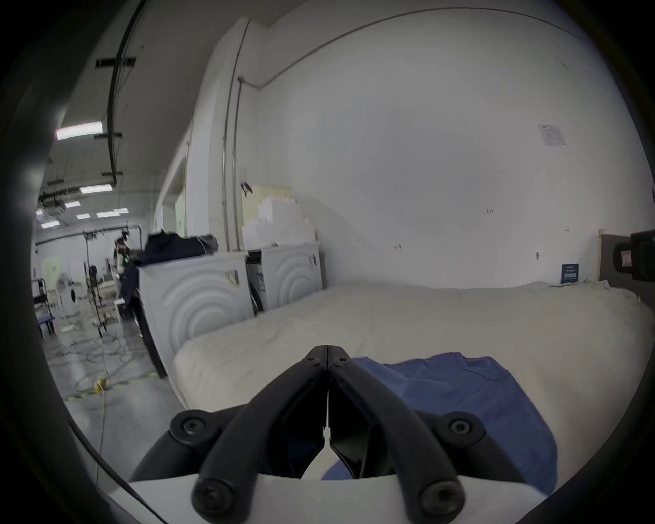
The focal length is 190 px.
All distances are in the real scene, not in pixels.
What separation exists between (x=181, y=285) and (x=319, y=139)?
5.089ft

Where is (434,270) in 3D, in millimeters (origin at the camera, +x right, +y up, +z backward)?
(701, -52, -1155)

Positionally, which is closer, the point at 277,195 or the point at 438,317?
the point at 438,317

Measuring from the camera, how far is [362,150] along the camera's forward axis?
1307mm

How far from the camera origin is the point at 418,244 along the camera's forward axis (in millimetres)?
1199

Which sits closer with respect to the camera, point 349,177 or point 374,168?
point 374,168

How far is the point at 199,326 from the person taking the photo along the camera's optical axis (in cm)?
72.4

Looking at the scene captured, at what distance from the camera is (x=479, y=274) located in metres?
0.98

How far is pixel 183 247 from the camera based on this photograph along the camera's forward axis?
81.5 centimetres

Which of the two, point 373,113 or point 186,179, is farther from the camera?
point 186,179

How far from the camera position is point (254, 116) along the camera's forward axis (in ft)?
6.06

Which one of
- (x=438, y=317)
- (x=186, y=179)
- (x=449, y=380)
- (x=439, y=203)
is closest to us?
(x=449, y=380)

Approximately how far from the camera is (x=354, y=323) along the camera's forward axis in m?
0.74

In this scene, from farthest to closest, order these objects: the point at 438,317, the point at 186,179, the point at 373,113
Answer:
the point at 186,179, the point at 373,113, the point at 438,317

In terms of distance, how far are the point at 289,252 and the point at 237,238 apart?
2.936 ft

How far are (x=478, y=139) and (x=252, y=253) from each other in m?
1.61

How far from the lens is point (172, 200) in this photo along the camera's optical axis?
308.3cm

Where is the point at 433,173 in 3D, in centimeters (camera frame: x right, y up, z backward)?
(68.8, 58.2, -105.5)

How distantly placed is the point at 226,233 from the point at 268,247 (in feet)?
3.01

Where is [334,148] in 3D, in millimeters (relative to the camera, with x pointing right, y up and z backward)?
(55, 947, -1431)

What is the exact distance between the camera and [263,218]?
1.21 metres

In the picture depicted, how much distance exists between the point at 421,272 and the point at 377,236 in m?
0.41

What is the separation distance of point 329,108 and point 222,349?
190.9cm
